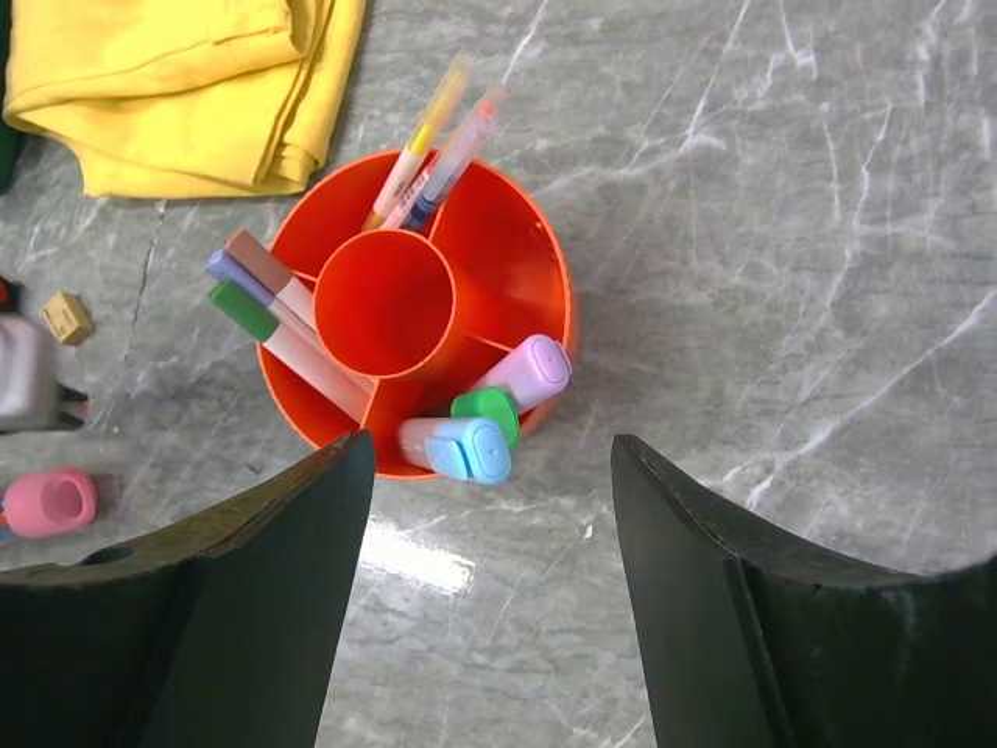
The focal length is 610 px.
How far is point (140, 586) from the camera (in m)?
0.058
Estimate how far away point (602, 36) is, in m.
0.363
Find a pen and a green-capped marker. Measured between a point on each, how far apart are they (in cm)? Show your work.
Pen: at (455, 81), depth ≈ 23.4 cm
Green-capped marker: at (489, 404), depth ≈ 23.9 cm
Difference in the image plane ≈ 12.5 cm
Depth difference = 23.9 − 23.4 = 0.5 cm
Straight-line distance = √(difference in the image plane² + depth difference²) = √(12.5² + 0.5²) = 12.5 cm
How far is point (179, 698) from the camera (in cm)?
6.6
